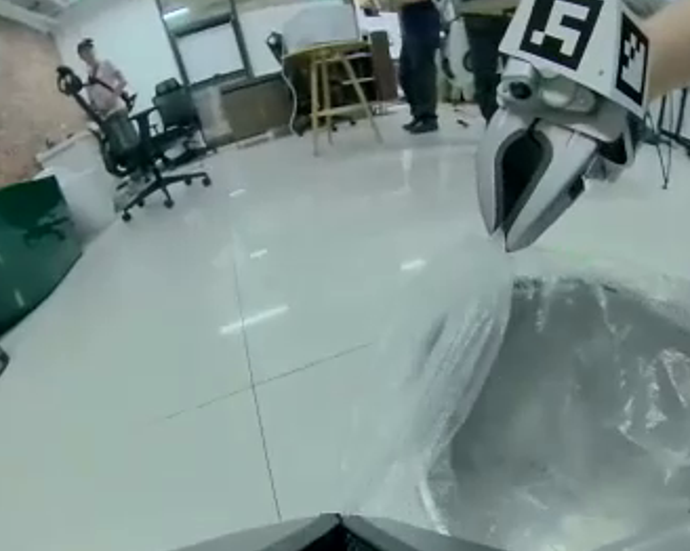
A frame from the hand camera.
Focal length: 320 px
Judging from the image, how far is the point at (167, 335) from the point at (432, 133) in meters?
Looks like 2.45 metres.
The point at (167, 335) — depth in meters?
Its depth is about 0.75 metres.
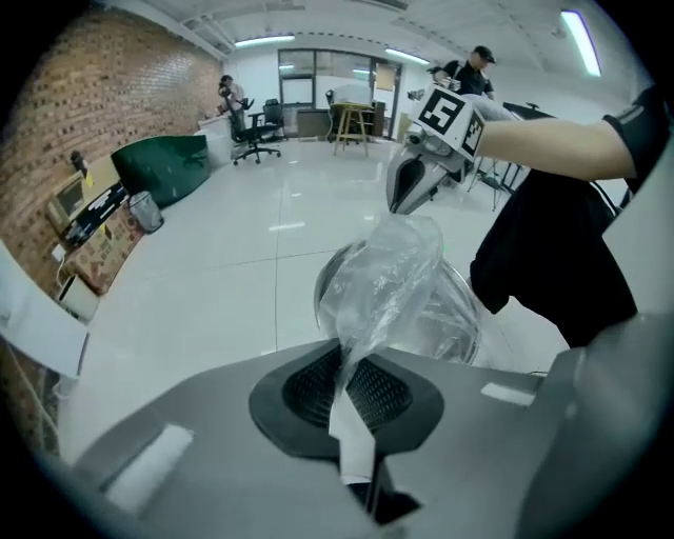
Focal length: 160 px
Judging from the image, how far is the point at (239, 297) from the point at (480, 214) in meters?
Looks like 1.87 metres.
The point at (356, 163) — depth in meters?
Its depth is about 1.71 metres.
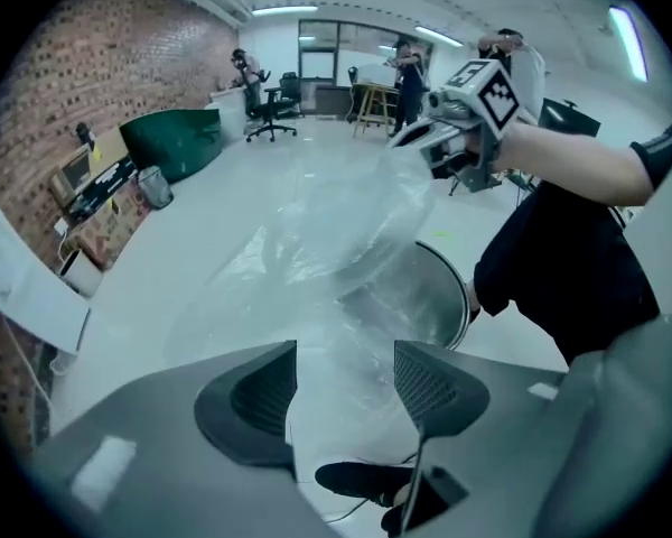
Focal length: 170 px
Judging from the image, how far is the point at (201, 184) from the point at (238, 243) in meters?
Looks like 0.94 metres.
The point at (238, 243) — depth in meters?
Its depth is about 0.70 metres.
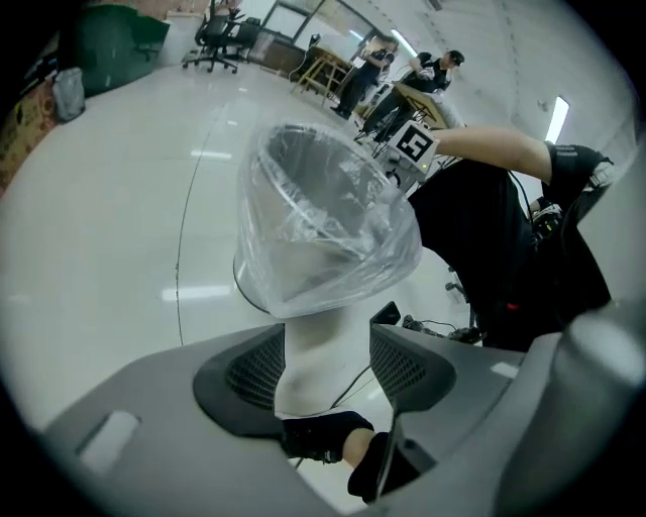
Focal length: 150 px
Judging from the image, how far is the point at (335, 394) from the point at (335, 326) in meters?
Looks like 0.19 metres.
The point at (391, 296) — depth in meters?
Its depth is about 0.59 metres.
